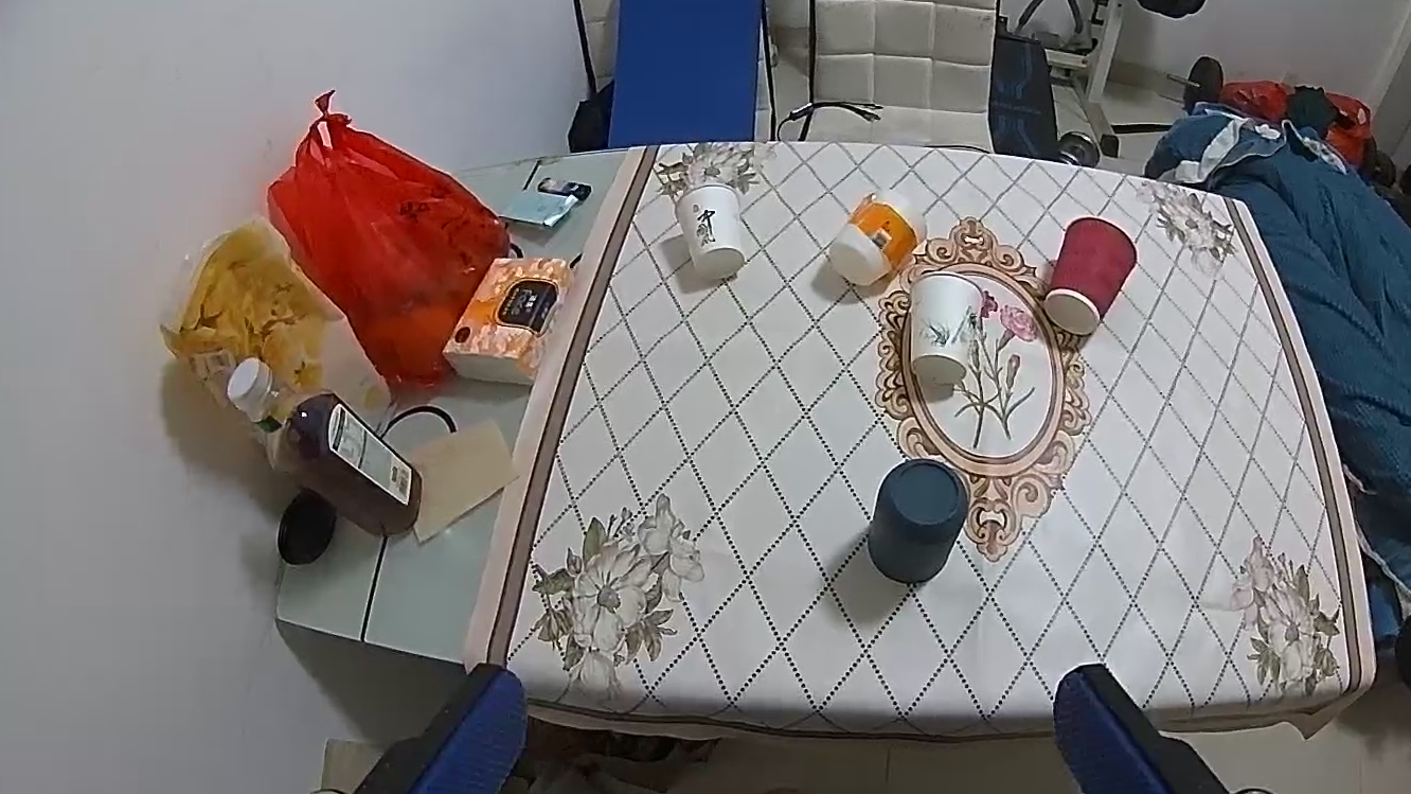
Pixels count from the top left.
Would the bottle at (x=319, y=444) appear on the left or right if this photo were shown mirrored? Return JSON.

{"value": "right"}

Viewing this photo upside down, on which side of the bottle at (x=319, y=444) does the white cup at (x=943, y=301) appear: left or right? Return JSON.

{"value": "left"}

Suppose the image is a map with north at the bottom. Is the bottle at (x=319, y=444) north of the white cup? Return JSON.

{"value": "yes"}

